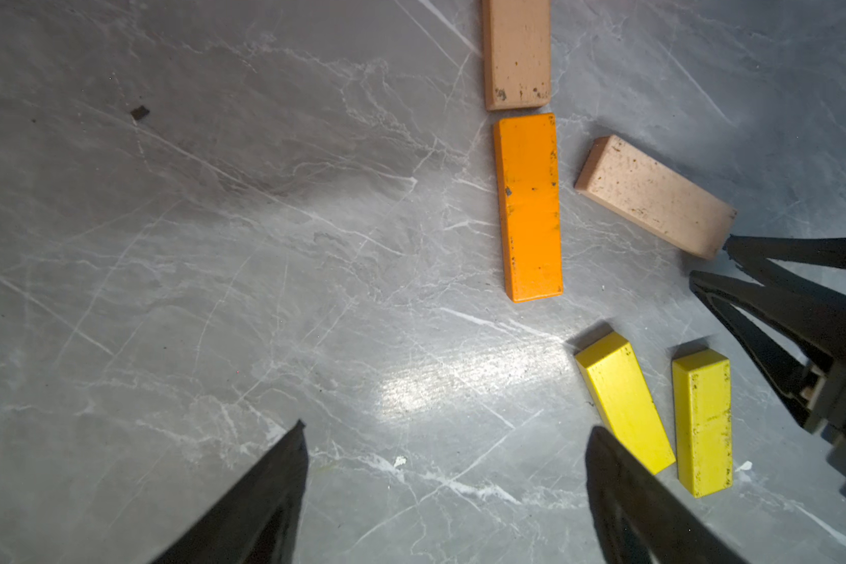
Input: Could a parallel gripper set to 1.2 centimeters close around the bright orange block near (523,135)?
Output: no
